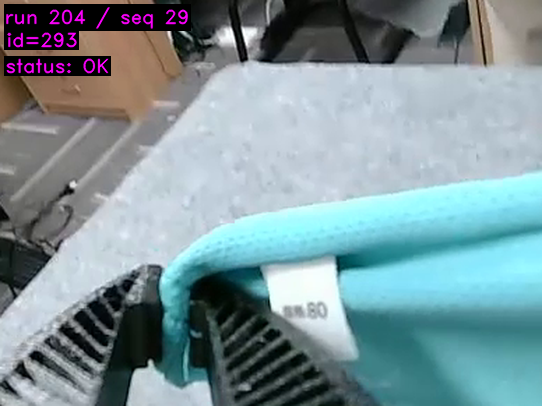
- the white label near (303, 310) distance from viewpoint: 11.5 centimeters.
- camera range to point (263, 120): 65.6 centimeters.
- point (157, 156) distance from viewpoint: 68.6 centimeters.
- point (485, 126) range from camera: 53.7 centimeters.
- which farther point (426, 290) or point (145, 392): Point (145, 392).
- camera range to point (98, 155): 204.5 centimeters.
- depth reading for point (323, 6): 215.5 centimeters.
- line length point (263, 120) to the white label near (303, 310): 55.2 centimeters.
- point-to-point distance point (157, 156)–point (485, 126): 33.1 centimeters.
